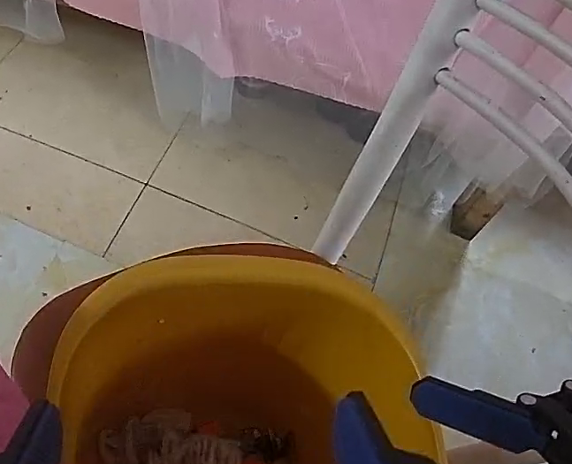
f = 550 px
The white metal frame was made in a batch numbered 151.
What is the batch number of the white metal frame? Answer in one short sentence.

The white metal frame's batch number is 151.

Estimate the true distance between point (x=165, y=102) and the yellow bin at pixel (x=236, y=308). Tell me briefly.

Estimated: 85.6 cm.

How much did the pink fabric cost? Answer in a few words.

Can't tell from the photo.

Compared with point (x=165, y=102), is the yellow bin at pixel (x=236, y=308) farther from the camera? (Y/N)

N.

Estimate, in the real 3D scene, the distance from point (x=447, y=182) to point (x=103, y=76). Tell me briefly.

About 82.2 cm.

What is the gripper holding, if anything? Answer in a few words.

Nothing that can be seen.

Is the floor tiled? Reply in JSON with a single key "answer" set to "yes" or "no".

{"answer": "yes"}

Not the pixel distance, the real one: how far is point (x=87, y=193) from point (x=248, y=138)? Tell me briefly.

Around 37.7 cm.

